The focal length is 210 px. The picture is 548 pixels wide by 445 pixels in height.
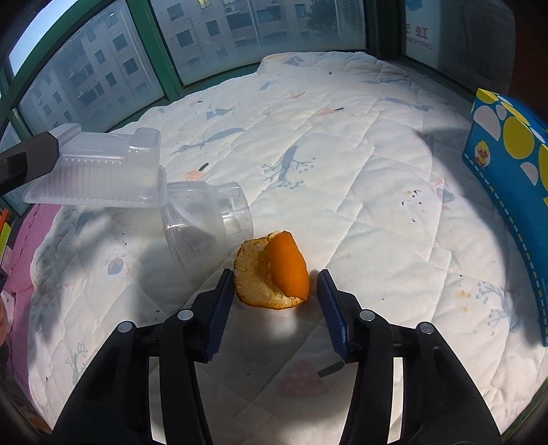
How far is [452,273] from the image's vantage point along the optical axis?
100 mm

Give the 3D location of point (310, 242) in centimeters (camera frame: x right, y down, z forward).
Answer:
(2.3, 1.4, 14.0)

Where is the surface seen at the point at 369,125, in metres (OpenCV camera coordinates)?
(0.106, -0.108, 0.205)

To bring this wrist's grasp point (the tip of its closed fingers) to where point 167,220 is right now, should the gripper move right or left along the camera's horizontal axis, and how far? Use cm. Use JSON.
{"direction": "left", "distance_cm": 5.6}

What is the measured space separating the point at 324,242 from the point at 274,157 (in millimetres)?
104

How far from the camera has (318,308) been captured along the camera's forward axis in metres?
0.114

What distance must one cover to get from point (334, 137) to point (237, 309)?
0.185m

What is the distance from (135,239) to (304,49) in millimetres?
597

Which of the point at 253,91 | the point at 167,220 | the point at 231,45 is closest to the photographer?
the point at 167,220

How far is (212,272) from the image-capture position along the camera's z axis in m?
0.139

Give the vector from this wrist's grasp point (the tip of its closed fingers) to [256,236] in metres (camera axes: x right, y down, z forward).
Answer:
(-0.015, -0.026, 0.023)

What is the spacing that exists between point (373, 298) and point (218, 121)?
0.974ft

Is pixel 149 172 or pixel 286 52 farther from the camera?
pixel 286 52

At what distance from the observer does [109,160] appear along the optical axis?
2.71 inches

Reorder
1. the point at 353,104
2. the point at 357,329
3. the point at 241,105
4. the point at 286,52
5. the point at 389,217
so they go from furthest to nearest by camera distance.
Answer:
the point at 286,52
the point at 241,105
the point at 353,104
the point at 389,217
the point at 357,329

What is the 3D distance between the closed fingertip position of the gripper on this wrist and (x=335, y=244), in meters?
0.044

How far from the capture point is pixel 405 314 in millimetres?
98

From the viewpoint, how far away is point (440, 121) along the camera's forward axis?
0.640ft

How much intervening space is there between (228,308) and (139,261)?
0.118 m

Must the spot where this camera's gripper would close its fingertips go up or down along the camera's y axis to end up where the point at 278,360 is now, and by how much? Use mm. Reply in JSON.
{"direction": "down", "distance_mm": 42}

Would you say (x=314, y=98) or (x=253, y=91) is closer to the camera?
(x=314, y=98)

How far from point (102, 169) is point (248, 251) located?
8.9 cm

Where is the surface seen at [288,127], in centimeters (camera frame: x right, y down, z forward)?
(1.5, -11.0, 23.1)

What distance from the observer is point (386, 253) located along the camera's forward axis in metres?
0.123

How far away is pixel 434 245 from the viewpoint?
4.54 inches

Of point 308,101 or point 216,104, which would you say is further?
point 216,104

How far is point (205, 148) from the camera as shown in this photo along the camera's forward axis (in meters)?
0.241
